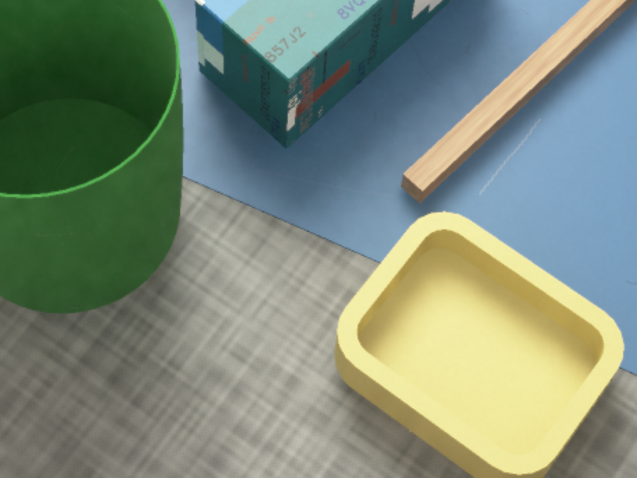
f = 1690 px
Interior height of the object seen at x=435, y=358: 0.7 in
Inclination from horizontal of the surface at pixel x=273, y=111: 90°
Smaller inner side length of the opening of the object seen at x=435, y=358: 2.3 in
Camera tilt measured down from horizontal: 67°
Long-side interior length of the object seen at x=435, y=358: 3.0 in
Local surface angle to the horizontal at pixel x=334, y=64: 90°
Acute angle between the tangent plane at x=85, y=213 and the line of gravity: 1°
